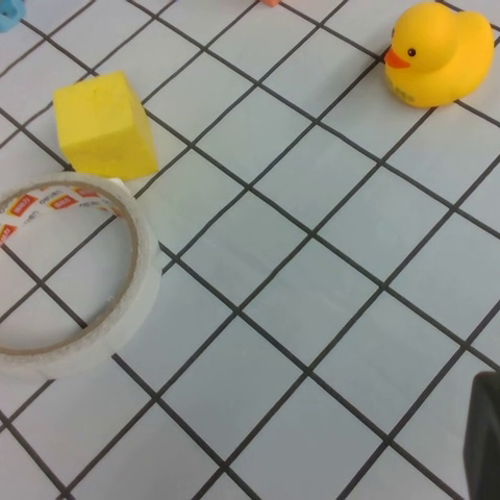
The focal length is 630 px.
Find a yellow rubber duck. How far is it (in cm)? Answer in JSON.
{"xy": [442, 52], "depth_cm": 27.0}
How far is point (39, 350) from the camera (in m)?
0.246
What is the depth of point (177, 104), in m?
0.319
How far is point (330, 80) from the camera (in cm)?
31.2
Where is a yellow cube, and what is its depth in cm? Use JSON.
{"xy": [102, 125], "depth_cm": 27.3}
